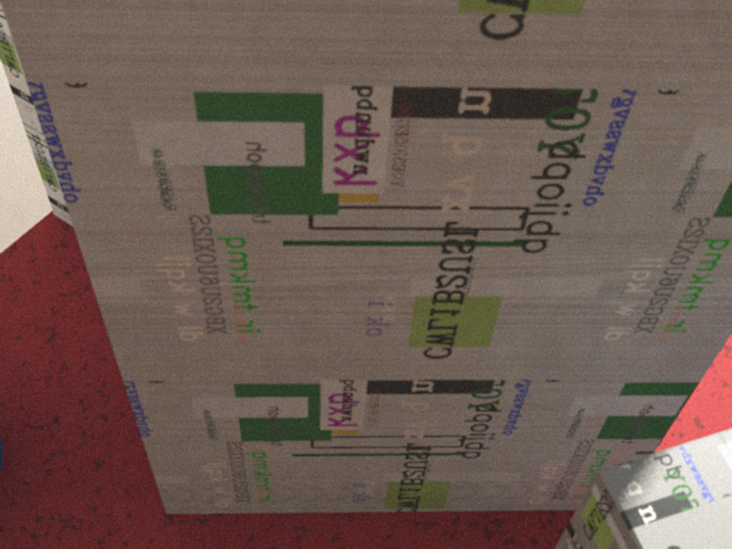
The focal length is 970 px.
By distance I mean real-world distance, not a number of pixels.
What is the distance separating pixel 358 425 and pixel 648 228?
140 millimetres

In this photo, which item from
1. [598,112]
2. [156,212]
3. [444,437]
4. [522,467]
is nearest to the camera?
[598,112]

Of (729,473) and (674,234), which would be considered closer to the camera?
(729,473)

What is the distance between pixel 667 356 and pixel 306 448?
138 millimetres

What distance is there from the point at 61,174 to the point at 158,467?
0.568 ft

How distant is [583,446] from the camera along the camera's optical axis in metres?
0.38

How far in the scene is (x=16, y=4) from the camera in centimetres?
20.0

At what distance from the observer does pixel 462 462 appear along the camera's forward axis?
388 millimetres

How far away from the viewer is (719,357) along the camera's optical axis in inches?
18.98

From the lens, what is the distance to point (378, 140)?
0.775ft

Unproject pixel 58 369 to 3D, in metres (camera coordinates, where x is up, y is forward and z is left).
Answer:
(-0.045, 0.463, 0.146)

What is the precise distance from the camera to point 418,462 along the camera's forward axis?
1.268 ft

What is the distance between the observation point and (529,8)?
0.20 meters

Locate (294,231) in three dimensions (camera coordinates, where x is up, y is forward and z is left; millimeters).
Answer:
(12, 264, 20)

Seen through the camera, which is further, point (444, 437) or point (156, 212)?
point (444, 437)

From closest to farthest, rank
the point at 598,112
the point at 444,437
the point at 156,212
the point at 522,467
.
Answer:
1. the point at 598,112
2. the point at 156,212
3. the point at 444,437
4. the point at 522,467

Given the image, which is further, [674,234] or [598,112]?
[674,234]

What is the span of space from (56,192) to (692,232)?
0.34 m

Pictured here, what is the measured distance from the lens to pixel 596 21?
0.21 meters

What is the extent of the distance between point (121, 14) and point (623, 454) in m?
0.27

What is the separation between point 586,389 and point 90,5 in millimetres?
216

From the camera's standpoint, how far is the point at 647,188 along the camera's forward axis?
0.25 meters

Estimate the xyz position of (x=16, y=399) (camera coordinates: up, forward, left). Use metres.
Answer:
(-0.058, 0.452, 0.163)
